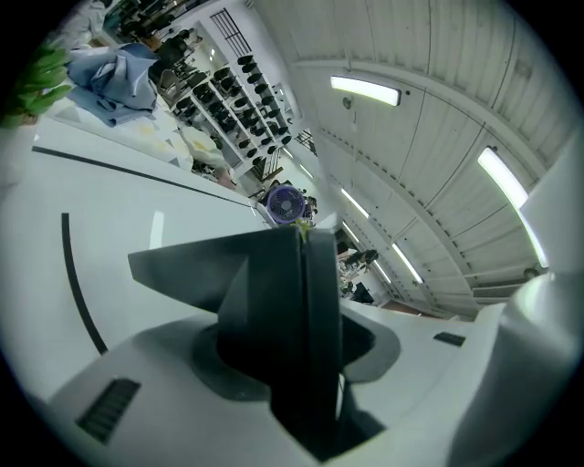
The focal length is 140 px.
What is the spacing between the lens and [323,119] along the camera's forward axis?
3.160 meters

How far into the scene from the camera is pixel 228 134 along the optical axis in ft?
7.972

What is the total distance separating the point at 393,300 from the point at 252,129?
7.578 metres

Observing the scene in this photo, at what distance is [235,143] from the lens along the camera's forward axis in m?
2.638

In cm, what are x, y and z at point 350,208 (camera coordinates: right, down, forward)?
(229.6, -98.4, 518.4)

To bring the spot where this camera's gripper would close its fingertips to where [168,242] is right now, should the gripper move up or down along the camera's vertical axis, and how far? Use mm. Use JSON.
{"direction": "up", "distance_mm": 43}

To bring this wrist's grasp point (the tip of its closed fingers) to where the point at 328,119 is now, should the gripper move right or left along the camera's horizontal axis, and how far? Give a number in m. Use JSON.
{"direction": "right", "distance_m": 0.924}

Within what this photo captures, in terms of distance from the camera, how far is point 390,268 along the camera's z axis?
15.782 feet

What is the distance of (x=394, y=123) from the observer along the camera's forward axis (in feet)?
5.025

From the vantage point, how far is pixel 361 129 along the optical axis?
2266 mm

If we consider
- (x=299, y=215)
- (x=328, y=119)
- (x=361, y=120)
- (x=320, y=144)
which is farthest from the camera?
(x=320, y=144)

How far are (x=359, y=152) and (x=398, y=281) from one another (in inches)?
198.73

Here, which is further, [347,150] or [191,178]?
[347,150]

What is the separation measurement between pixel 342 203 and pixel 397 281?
3888 mm

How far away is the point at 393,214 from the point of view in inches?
125.01

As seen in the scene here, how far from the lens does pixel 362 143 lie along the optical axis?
256.3 cm

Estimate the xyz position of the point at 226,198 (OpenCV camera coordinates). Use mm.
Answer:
(-171, -91, 333)

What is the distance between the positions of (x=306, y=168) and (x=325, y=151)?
1.155 m

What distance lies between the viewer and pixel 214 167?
216.2 cm

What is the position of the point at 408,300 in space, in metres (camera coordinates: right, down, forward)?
(4.598, 2.687, 4.229)

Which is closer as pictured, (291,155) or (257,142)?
(257,142)

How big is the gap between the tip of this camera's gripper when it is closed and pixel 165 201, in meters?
0.206

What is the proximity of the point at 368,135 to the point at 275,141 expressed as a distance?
2.061 metres

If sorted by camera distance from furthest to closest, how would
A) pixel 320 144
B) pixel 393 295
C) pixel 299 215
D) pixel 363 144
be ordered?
pixel 393 295
pixel 320 144
pixel 363 144
pixel 299 215

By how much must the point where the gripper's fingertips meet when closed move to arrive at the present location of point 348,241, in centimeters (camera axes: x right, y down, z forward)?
(228.7, 28.0, 538.7)

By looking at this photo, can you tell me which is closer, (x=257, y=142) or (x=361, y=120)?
(x=361, y=120)

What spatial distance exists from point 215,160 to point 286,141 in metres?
1.813
